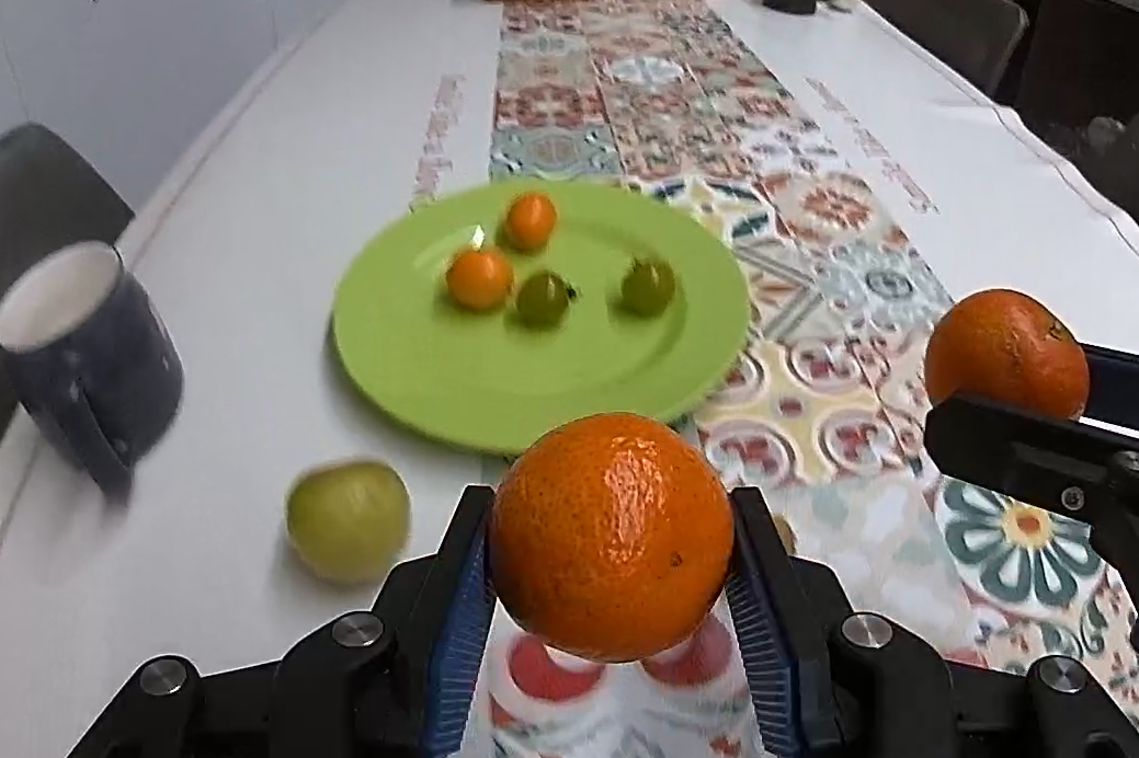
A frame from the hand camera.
Question: If you index the photo as a matrix with rows counted from the top, does the dark blue mug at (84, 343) sit in a later row than the orange at (608, 520)?
Answer: no

Question: Asked which side of the dark blue mug the orange at (608, 520) is on, which answer would be the truth, left or right?
Answer: right

Question: A robot must reject the incorrect claim about distance to the camera. Which does it reject: the orange at (608, 520) is nearer or the green apple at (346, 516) is nearer?
Answer: the green apple is nearer

Question: Turn the picture a quarter turn clockwise: would the dark blue mug be below or above the orange at (608, 520)?
Answer: above

Question: A robot ignoring depth compares the image sizes of the orange at (608, 520) and the green apple. Would it overestimate or underestimate the true size of the green apple relative to the orange at (608, 520)?
Answer: underestimate

Question: Treating the image as a 2D array with row 0 at the bottom, is the dark blue mug in a higher-numbered row than the orange at (608, 520)?
Answer: yes

